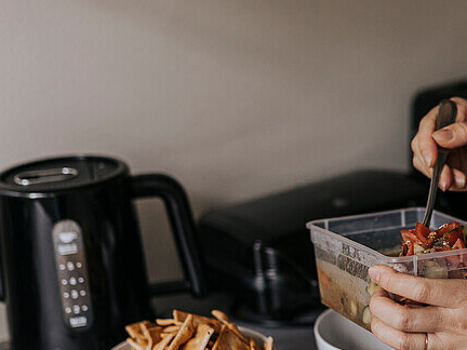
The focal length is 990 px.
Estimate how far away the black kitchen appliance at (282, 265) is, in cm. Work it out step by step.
Edge pixels: (200, 248), (426, 188)
Real size ≈ 33.5 cm
Size in pixels = sqrt((426 - 200)^2 + (248 - 188)^2) = 234 px
Distance = focal length * real size / size in pixels = 990 * 33.5 / 234 = 141.7 cm
